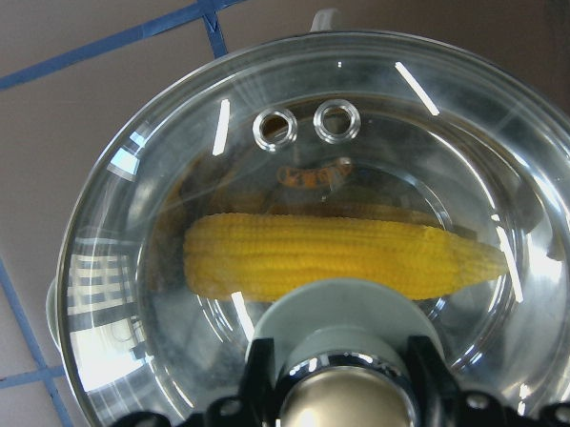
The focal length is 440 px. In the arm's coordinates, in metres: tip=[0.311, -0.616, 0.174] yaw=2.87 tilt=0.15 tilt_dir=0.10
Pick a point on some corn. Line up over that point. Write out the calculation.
Corn: pixel (261, 255)
Spot straight below the gripper: (340, 361)
Gap right in the image ~ -0.048 m
Gap up in the image ~ 0.017 m
Image right, in the arm's axes = (cos(yaw), sin(yaw)) = (cos(2.87), sin(2.87)) = (-0.963, 0.268)
Image up, in the arm's axes = (-sin(yaw), cos(yaw)) = (-0.268, -0.963)
Move = gap right * image right + gap up * image up = -0.048 * (-0.963, 0.268) + 0.017 * (-0.268, -0.963) = (0.042, -0.029) m
New position = tip + move = (0.311, -0.616) + (0.042, -0.029) = (0.353, -0.645) m
Distance to move = sqrt(0.042**2 + (-0.029)**2) = 0.051 m
Lined up before moving (within 0.02 m)? 0.051 >= 0.02, so no
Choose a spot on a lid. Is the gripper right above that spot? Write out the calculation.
Lid: pixel (358, 126)
Spot straight below the gripper: (340, 361)
Gap right in the image ~ 0.005 m
Gap up in the image ~ 0.084 m
Image right, in the arm's axes = (cos(yaw), sin(yaw)) = (cos(2.87), sin(2.87)) = (-0.963, 0.268)
Image up, in the arm's axes = (-sin(yaw), cos(yaw)) = (-0.268, -0.963)
Move = gap right * image right + gap up * image up = 0.005 * (-0.963, 0.268) + 0.084 * (-0.268, -0.963) = (-0.027, -0.080) m
New position = tip + move = (0.311, -0.616) + (-0.027, -0.080) = (0.284, -0.696) m
Distance to move = sqrt((-0.027)**2 + (-0.080)**2) = 0.084 m
Lined up (within 0.02 m)? 0.084 >= 0.02, so no
